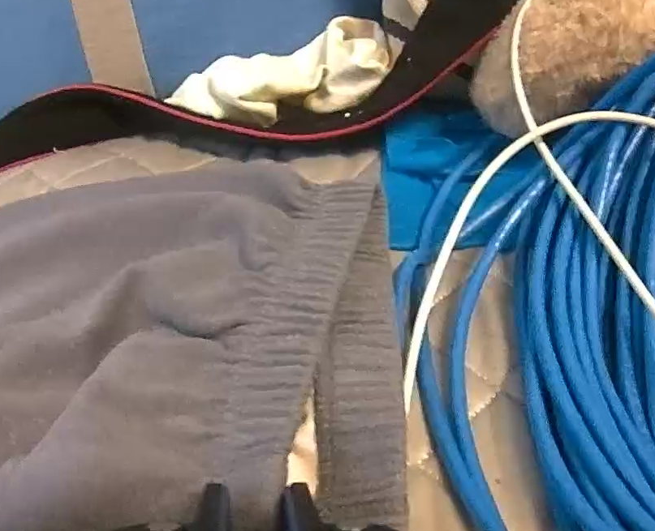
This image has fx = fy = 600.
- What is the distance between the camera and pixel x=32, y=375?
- Depth: 201 mm.
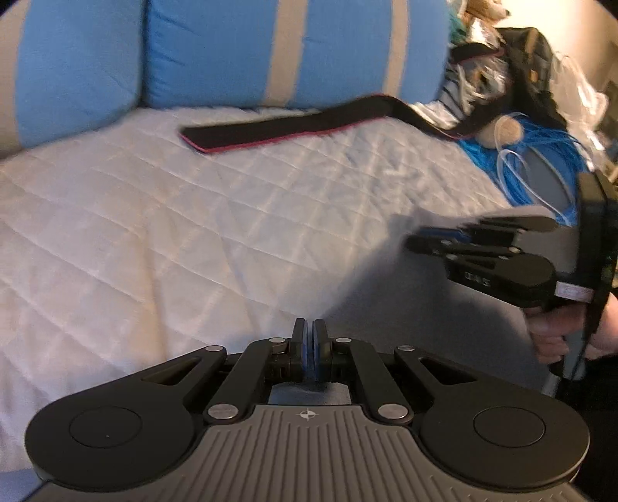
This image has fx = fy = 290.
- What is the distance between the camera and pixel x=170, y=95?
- Depth: 309 mm.
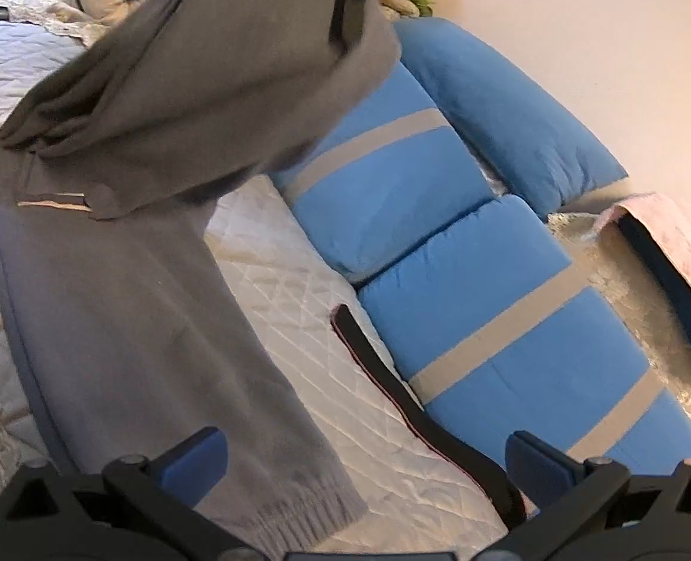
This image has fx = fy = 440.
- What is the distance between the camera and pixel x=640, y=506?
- Depth: 65 mm.
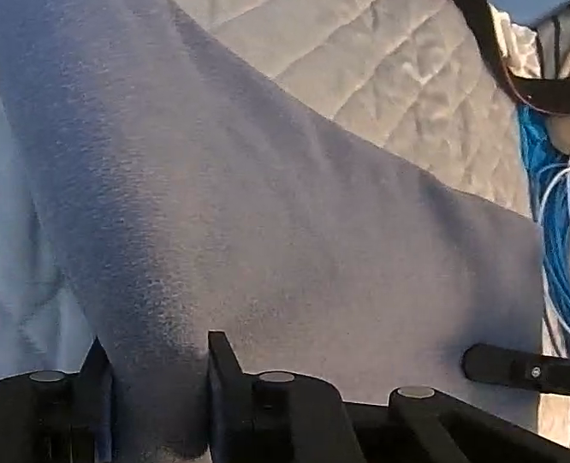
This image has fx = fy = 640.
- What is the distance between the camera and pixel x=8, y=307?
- Depth: 195 mm.
